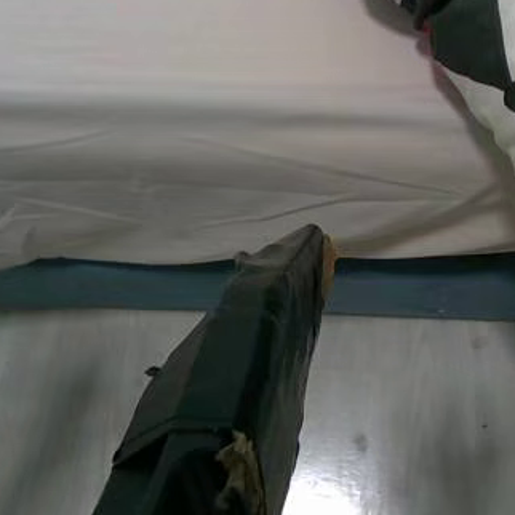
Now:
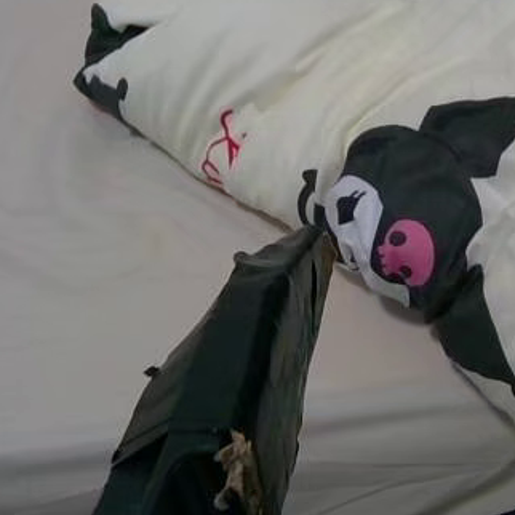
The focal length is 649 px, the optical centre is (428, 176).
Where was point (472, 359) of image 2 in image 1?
[465, 61]
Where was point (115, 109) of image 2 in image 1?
out of view
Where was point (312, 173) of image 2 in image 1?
out of view
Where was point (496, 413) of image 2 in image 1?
[474, 133]
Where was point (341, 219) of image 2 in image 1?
out of view
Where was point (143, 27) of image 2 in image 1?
out of view
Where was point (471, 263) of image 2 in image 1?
out of view
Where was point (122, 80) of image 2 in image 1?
out of view
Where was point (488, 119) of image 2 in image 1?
out of view
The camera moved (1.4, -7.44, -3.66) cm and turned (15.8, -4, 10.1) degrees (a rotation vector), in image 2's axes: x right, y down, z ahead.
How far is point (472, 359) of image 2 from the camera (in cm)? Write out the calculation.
Same point in image 1: (465, 61)
Lens distortion: small
Corrected for the turn = (465, 61) rotated by (-15.8, 4, -10.1) degrees = (505, 232)
Disparity in y = 232 - 359 = -127 px
Pixels from centre = 232 - 176 = 56 px
Depth = (focal length × move down - pixels from centre × move ahead) / disparity = (649 × (-7.44) - 56 × (-3.66)) / (-127) = (-4828.56 - (-204.96)) / (-127) = -4623.6 / (-127) = 36.4 cm
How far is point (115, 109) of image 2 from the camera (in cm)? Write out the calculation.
Same point in image 1: out of view, so can't triangulate
Depth by eye ≈ 53.0 cm
